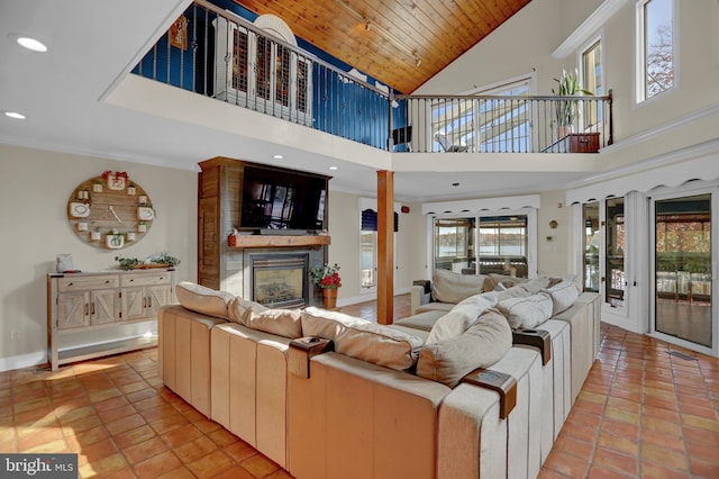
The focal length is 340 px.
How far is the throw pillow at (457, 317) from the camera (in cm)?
188.4
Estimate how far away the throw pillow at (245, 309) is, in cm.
237.1
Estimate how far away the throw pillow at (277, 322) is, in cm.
208.8
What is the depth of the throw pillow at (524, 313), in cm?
219.7
